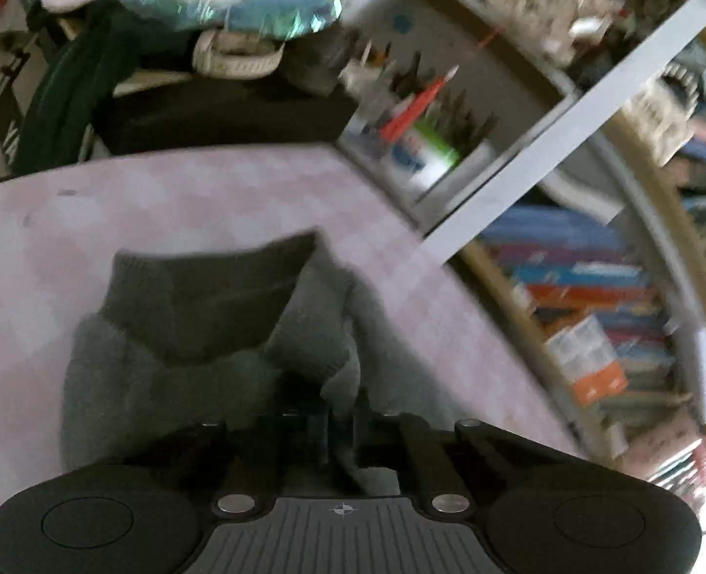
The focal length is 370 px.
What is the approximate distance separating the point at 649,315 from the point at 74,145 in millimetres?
767

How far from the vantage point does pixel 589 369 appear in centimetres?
46.4

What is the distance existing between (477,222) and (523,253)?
12.3cm

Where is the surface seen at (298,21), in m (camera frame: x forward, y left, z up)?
(0.267, 0.047, 0.244)

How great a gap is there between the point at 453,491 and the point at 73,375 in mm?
137

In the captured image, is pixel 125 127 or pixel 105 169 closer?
pixel 105 169

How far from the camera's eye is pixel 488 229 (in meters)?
0.521

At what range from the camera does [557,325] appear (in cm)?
48.9

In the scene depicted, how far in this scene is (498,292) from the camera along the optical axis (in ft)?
1.593

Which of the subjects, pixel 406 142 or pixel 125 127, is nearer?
pixel 125 127

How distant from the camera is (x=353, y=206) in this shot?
393 millimetres

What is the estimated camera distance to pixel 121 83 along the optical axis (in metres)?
0.218

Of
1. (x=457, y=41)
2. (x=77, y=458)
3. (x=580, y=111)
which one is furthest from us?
(x=457, y=41)

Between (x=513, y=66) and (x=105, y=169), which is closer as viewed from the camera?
(x=105, y=169)

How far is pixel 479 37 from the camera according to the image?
1.747ft

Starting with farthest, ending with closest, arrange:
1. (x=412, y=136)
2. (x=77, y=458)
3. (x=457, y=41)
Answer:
(x=457, y=41), (x=412, y=136), (x=77, y=458)

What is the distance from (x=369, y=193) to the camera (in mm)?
453

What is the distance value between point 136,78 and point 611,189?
748 millimetres

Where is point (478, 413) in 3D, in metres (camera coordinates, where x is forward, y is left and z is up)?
(0.308, -0.116, -0.115)

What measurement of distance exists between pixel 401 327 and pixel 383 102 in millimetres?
450

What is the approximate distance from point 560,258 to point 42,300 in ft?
1.930

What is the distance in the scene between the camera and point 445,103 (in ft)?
1.916

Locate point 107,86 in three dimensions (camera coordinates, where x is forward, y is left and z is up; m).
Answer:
(0.205, 0.188, 0.160)
